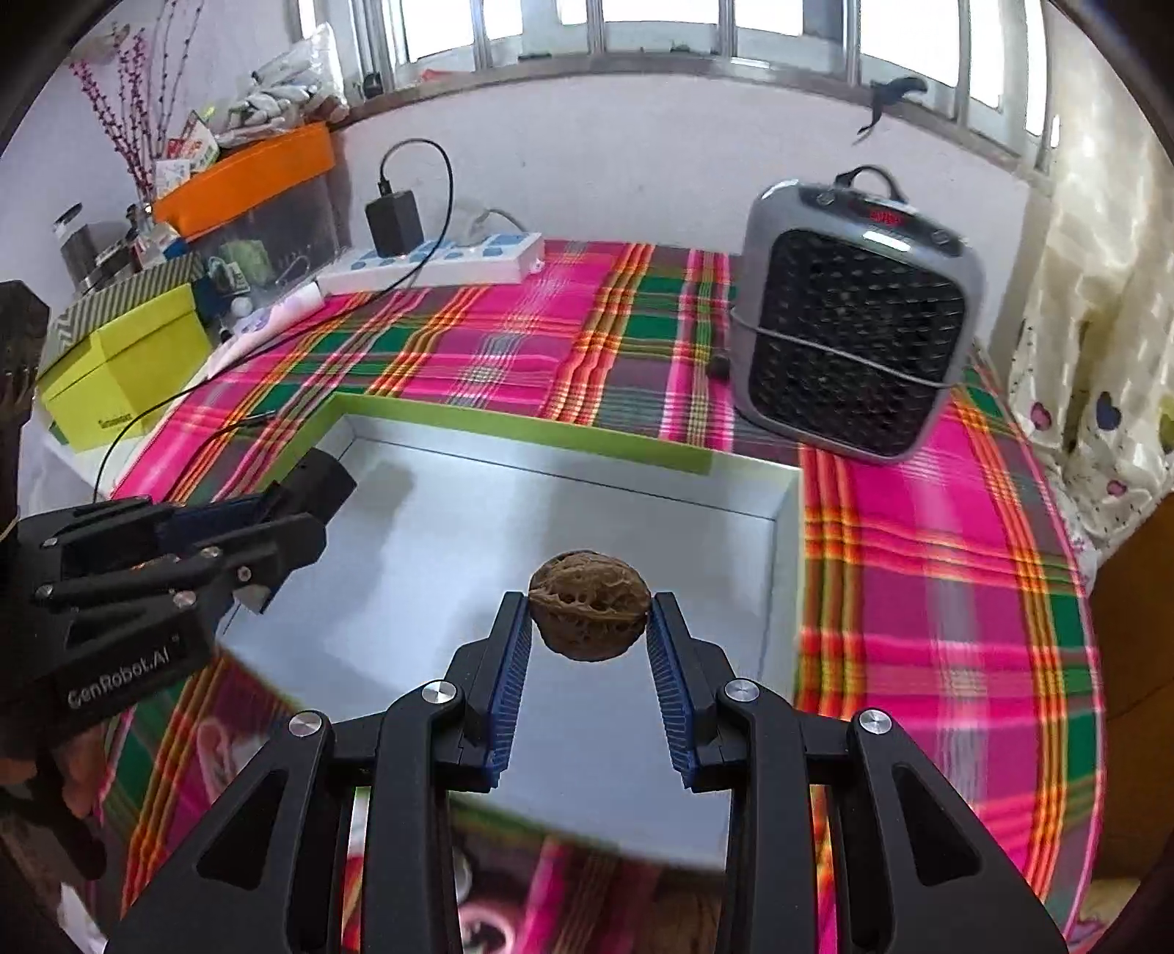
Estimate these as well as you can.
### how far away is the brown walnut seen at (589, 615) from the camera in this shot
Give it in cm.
10.5

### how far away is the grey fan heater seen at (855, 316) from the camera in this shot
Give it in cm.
15.5

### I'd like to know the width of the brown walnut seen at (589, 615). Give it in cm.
3.0

